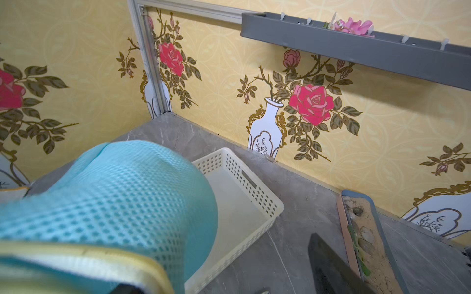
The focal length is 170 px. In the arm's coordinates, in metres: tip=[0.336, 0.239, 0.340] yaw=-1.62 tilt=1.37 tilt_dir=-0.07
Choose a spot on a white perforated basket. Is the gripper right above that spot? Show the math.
White perforated basket: pixel (249, 205)
Going straight down, the gripper lands: below the picture
Error right in the picture ≈ 0.052 m
Error up in the picture ≈ 0.239 m
Picture right, in the arm's axes = (cos(yaw), sin(yaw)) = (cos(-1.62), sin(-1.62)) = (-0.049, -0.999)
Picture up, in the arm's axes = (-sin(yaw), cos(yaw)) = (0.999, -0.049)
Move = error right × picture right + error up × picture up = 0.052 × (-0.049, -0.999) + 0.239 × (0.999, -0.049) = (0.236, -0.064) m
New position = tip + move = (0.336, 0.239) + (0.236, -0.064) = (0.572, 0.175) m
Distance to move = √(0.236² + (-0.064)²) = 0.245 m
Lined up (within 0.02 m)? 0.245 ≥ 0.02, so no
